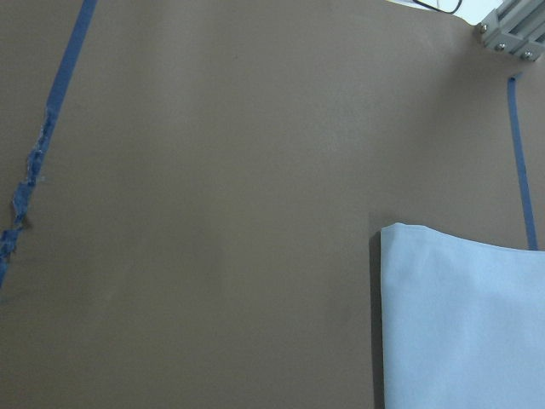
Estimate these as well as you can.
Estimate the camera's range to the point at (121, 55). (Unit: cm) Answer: 30.3
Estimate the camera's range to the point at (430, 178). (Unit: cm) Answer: 34.1
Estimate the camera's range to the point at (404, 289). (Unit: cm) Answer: 29.6
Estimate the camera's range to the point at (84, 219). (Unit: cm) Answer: 25.8
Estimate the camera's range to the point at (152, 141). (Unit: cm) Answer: 28.7
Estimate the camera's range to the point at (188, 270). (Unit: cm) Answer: 26.4
